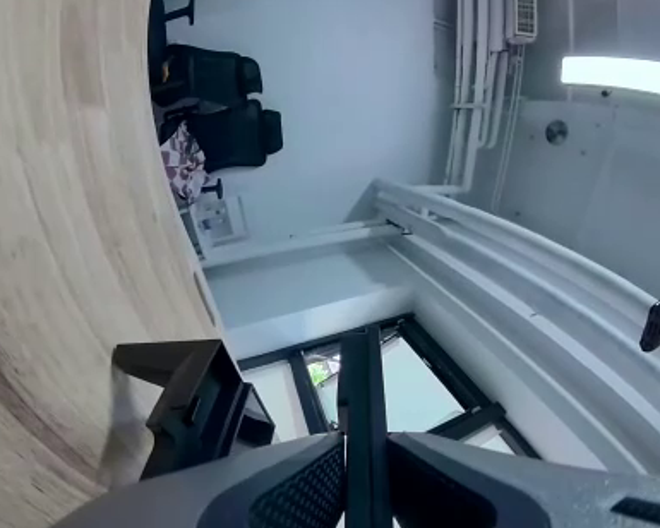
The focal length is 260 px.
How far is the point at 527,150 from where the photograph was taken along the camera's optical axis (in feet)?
6.659

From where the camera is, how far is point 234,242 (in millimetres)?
2264

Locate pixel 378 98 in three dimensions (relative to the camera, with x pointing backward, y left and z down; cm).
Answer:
(-223.7, -39.6, -154.3)

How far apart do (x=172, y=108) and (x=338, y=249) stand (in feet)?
5.541

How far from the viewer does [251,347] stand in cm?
156.3

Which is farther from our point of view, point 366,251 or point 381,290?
point 366,251

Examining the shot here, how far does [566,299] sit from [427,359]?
0.867m

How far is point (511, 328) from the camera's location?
1.194 meters

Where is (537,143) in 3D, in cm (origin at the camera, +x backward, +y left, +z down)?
(-191.0, -185.6, -121.8)

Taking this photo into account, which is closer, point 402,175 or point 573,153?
point 573,153

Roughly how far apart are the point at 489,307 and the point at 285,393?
52.57 inches

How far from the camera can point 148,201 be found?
0.314 meters

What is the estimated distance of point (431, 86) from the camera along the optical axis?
2.299 metres

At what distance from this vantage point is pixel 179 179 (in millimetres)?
1556

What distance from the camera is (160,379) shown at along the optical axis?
0.153 metres

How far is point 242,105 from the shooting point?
183.2 cm

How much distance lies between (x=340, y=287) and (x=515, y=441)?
4.652 feet

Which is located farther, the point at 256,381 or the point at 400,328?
the point at 400,328

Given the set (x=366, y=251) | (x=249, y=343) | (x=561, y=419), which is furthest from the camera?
(x=366, y=251)

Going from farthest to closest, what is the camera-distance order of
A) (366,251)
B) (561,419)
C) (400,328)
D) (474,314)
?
(366,251), (400,328), (474,314), (561,419)

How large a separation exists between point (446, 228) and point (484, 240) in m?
0.273

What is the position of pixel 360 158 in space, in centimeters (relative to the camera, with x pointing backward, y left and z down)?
(-244.2, -27.4, -101.3)

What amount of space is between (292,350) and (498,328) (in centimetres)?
128.3
